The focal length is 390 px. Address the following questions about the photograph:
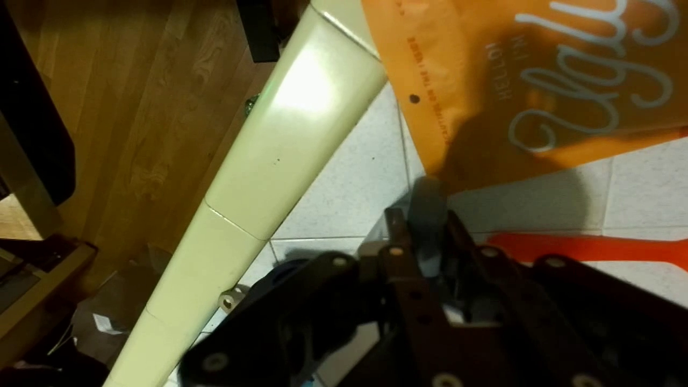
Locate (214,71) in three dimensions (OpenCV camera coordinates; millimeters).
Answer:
(-414, -385, 1231)

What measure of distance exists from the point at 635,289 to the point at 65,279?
2.068m

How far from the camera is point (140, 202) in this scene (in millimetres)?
1611

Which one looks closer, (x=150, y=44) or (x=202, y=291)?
(x=202, y=291)

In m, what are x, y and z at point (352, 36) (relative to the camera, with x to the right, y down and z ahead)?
(0.003, -0.080, 0.199)

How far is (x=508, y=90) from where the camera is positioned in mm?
186

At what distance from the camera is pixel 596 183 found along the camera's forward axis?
0.720 feet

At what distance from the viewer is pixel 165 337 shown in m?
0.382

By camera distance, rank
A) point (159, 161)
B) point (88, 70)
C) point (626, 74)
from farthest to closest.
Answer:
point (159, 161), point (88, 70), point (626, 74)

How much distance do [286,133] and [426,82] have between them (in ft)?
0.289

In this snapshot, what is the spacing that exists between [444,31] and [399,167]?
87 mm

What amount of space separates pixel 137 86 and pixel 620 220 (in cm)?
143.1

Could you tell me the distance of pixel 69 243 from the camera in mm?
1801

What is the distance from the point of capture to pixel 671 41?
142 mm

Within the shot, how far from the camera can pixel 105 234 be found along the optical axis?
1.762 metres

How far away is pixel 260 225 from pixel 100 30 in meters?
1.291

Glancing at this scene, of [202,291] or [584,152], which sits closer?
[584,152]

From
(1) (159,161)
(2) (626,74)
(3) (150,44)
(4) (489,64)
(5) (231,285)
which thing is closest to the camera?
(2) (626,74)

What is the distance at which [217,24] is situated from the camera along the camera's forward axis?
3.751ft

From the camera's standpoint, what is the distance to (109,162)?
59.96 inches

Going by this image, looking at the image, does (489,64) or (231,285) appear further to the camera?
(231,285)

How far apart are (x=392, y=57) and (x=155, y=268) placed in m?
1.759

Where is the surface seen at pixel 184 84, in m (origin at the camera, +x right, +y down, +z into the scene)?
(-0.524, -0.358, 1.274)
